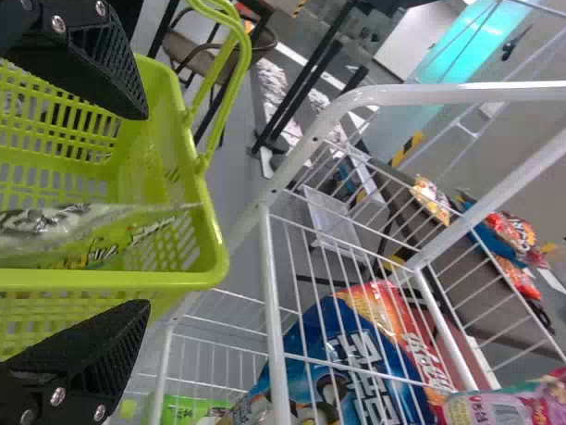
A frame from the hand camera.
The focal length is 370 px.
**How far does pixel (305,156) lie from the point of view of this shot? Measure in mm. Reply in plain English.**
In this image, the depth of pixel (305,156) is roughly 370 mm.

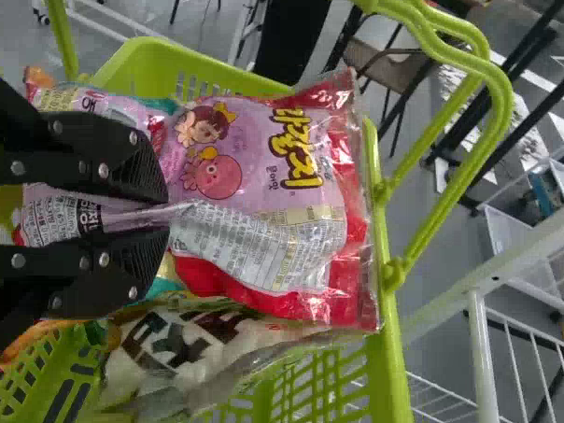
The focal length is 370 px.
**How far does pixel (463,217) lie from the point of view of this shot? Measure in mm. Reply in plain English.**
In this image, the depth of pixel (463,217) is roughly 2049 mm.

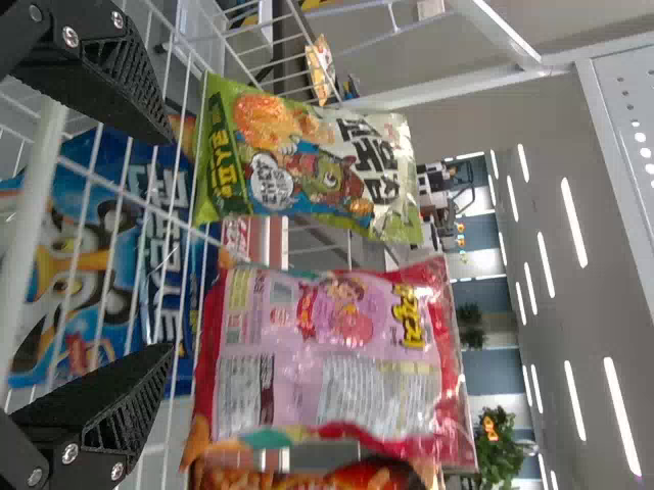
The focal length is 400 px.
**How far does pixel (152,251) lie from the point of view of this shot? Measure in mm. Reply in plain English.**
In this image, the depth of pixel (152,251) is roughly 360 mm.

